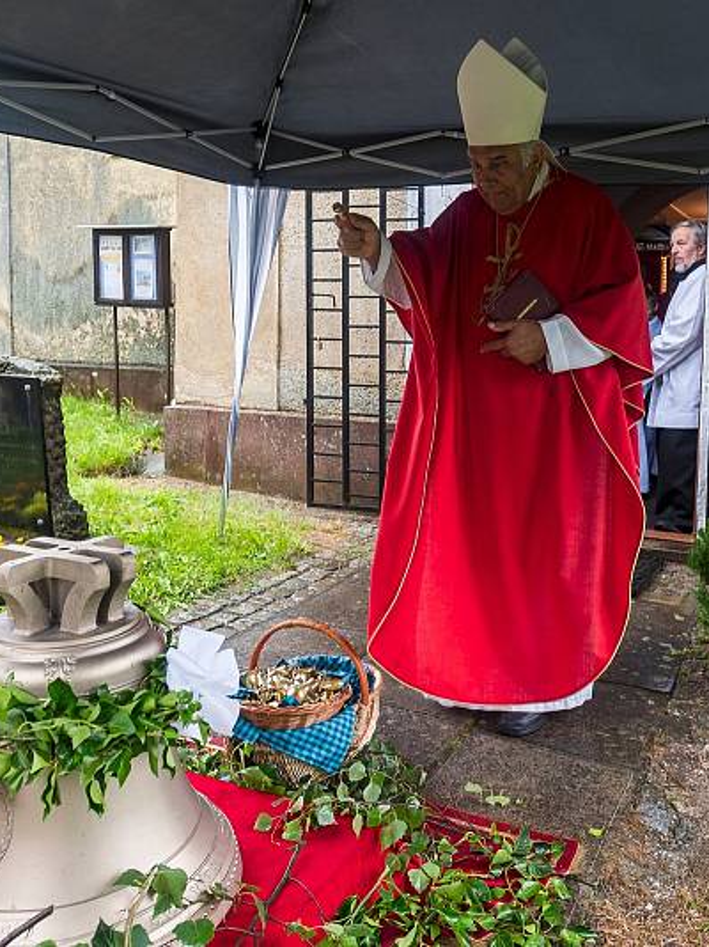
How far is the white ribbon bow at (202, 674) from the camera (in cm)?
195.1
